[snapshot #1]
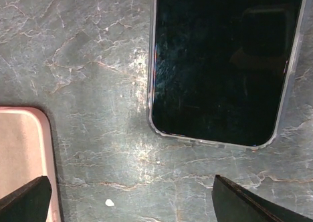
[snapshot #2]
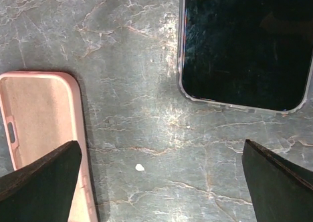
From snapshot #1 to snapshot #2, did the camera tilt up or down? Down
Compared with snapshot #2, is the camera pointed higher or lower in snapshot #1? Higher
